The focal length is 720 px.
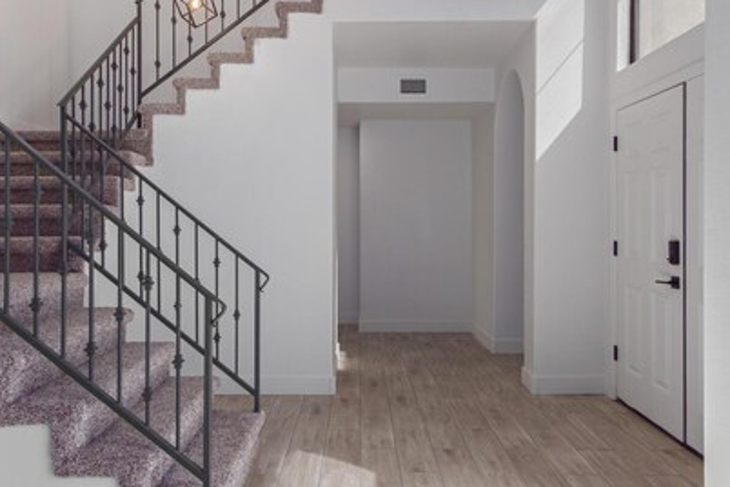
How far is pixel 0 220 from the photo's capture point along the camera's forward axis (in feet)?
14.0

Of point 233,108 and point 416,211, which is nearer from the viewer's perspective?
point 233,108

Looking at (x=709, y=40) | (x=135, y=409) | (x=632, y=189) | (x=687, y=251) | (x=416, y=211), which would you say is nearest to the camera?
(x=709, y=40)

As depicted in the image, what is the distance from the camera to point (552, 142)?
5391 mm

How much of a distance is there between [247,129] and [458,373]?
9.06 ft

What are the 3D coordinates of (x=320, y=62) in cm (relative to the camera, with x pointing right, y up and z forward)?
(-34, 136, 539)

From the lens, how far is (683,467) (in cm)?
386

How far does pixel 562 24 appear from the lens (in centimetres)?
532

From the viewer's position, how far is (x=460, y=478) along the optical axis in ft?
12.0

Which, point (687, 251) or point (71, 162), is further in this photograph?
point (71, 162)

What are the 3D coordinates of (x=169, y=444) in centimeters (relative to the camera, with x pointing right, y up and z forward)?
(-76, -78, 280)

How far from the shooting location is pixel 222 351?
5.52 m

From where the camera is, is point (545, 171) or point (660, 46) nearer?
point (660, 46)

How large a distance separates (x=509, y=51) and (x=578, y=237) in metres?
1.82

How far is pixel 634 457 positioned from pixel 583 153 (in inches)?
91.2

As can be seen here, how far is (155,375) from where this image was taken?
363 cm

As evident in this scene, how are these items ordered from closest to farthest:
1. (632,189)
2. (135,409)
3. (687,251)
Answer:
1. (135,409)
2. (687,251)
3. (632,189)

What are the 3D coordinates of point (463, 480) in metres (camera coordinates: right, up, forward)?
(0.49, -1.19, 3.65)

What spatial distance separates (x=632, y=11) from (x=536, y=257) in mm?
1885

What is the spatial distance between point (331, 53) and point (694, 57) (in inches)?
100

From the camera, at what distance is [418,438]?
437 cm

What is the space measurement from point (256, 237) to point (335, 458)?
2014 millimetres

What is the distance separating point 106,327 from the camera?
3.64 meters
